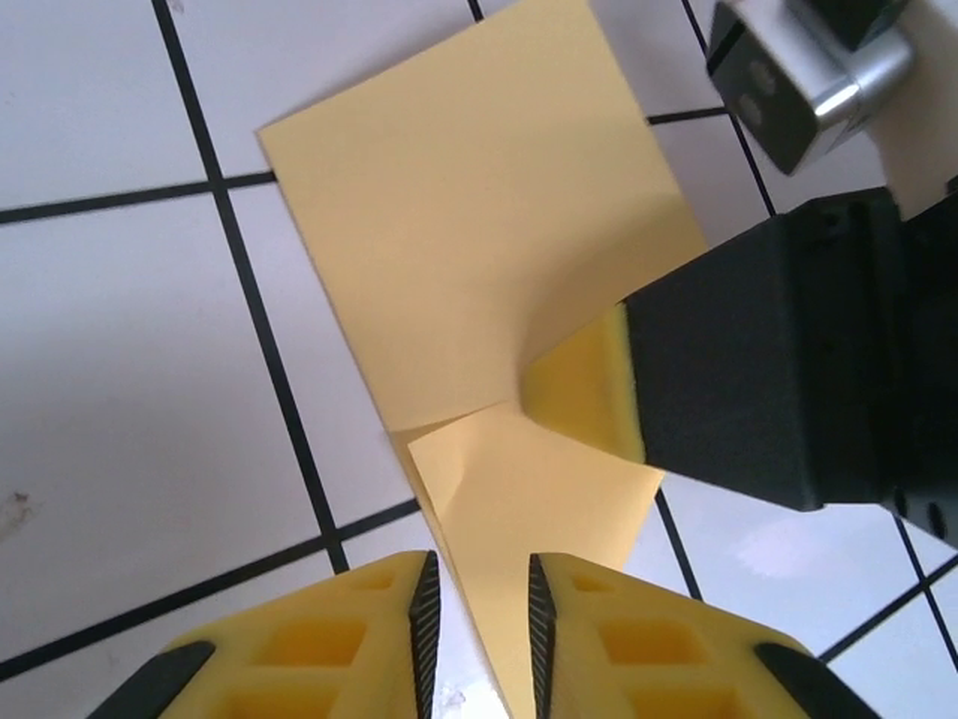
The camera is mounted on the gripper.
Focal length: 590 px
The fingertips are seven centimetres off the floor.
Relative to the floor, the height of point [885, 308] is nine centimetres.
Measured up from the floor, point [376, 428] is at zero centimetres.
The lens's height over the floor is sixteen centimetres.
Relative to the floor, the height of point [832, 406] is eight centimetres.
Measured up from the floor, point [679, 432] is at six centimetres.
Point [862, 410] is eight centimetres above the floor.
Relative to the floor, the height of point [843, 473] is eight centimetres.
